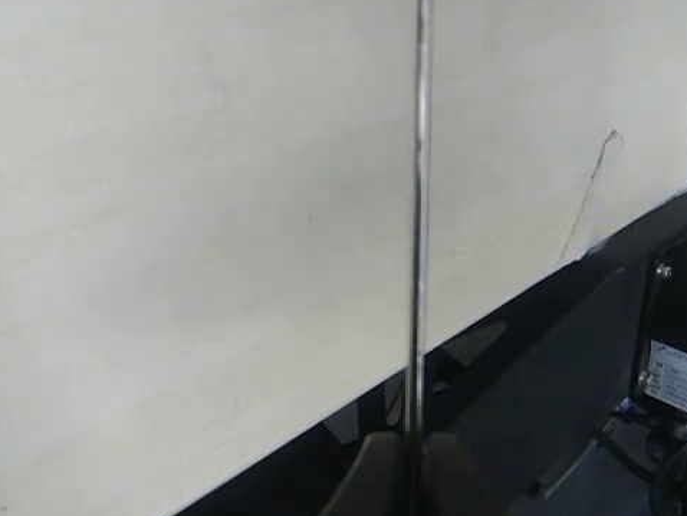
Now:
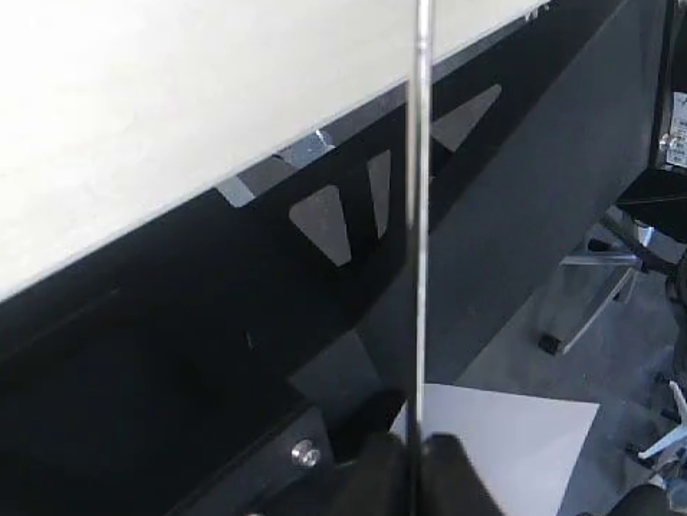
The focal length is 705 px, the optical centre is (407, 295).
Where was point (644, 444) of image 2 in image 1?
out of view
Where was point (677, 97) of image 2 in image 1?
[654, 344]
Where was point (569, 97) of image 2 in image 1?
[564, 341]
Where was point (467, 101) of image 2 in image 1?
[477, 330]
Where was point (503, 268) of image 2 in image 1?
[499, 469]
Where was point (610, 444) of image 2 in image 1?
out of view
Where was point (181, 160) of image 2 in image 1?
[264, 429]
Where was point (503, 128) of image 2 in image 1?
[508, 359]
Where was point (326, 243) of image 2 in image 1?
[341, 425]
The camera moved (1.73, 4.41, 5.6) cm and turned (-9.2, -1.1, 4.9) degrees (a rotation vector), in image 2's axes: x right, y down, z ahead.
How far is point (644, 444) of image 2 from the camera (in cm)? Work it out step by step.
In image 1: out of view, so can't triangulate
Estimated depth ≈ 326.7 cm
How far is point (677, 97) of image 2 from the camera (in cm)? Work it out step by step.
In image 1: (654, 344)
Lens distortion: small
With the camera's turn undone = (654, 344) rotated by (9.2, 1.1, -4.9) degrees = (669, 208)
Shift in y = 208 − 97 = 111 px
Pixels from centre = 208 − 295 = -87 px
Depth = (focal length × move down − pixels from centre × move ahead) / shift = (705 × 4.41 − (-87) × 5.6) / 111 = (3109.05 − (-487.2)) / 111 = 3596.25 / 111 = 32.4 cm
